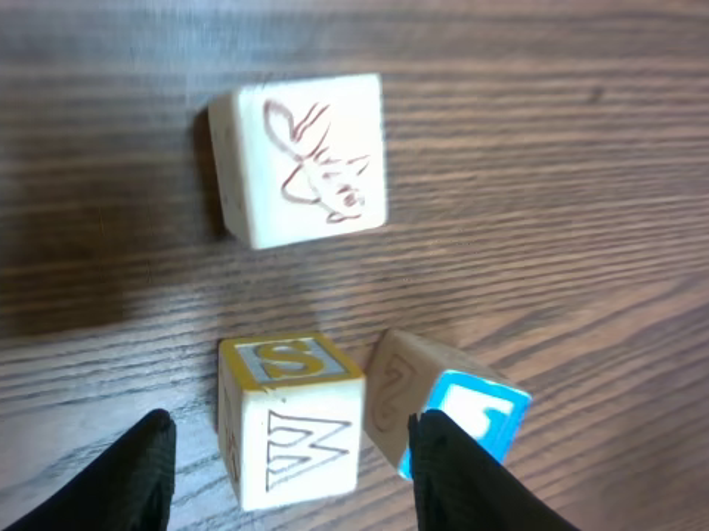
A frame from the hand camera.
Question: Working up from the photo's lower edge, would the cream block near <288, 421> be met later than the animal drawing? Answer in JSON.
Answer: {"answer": "no"}

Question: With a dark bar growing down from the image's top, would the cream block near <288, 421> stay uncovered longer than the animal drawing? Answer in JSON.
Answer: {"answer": "yes"}

